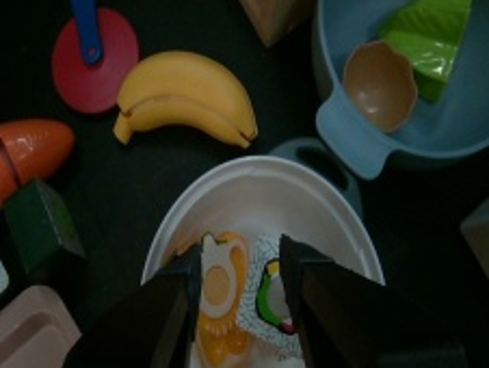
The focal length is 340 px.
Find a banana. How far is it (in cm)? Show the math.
Pixel: (165, 87)
Edges: (119, 95), (248, 99)
Span in pixels = sqrt((248 - 119)^2 + (99 - 95)^2) = 129 px
True span: about 9.3 cm
Depth = focal length * true span / span in pixels = 340 * 9.3 / 129 = 24.5 cm
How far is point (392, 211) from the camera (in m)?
0.240
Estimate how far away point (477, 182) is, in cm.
24.1
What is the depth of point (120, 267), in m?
0.241
